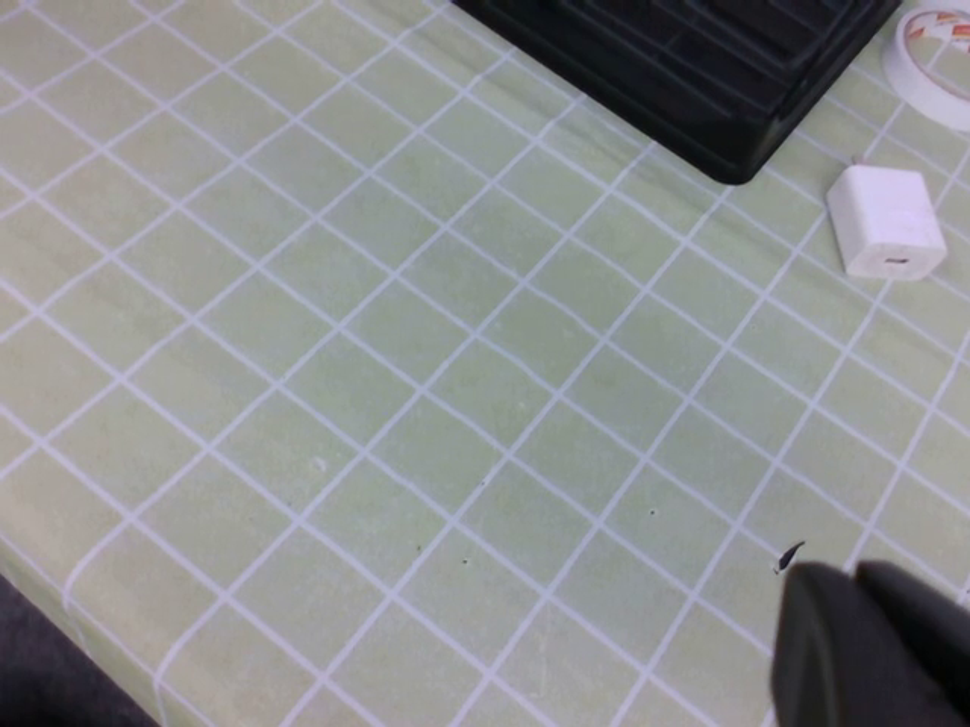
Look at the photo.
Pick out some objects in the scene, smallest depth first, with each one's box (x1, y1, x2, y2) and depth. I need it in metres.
- white power adapter: [826, 164, 947, 280], 0.472 m
- black plastic tray: [455, 0, 902, 185], 0.492 m
- white tape roll: [882, 0, 970, 132], 0.567 m

